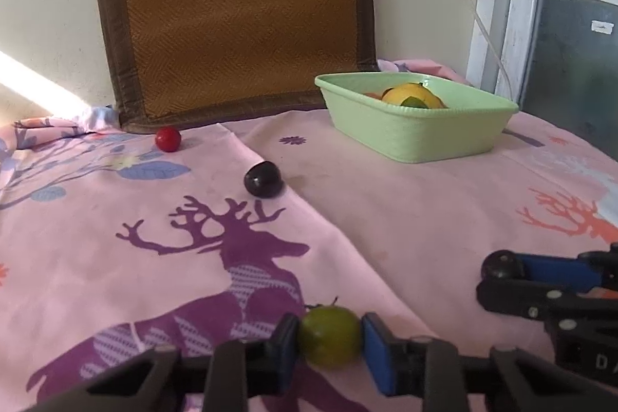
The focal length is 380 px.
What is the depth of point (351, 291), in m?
0.190
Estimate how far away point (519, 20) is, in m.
0.563
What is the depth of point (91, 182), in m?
0.274
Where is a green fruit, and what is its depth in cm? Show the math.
Position in the image: (330, 338)
Opposite edges: (327, 305), (332, 369)
Apparent size = sqrt((332 - 327)^2 + (369 - 305)^2) = 64 px
Physical size: about 2.6 cm
Depth = focal length * physical size / apparent size = 380 * 2.6 / 64 = 15.4 cm
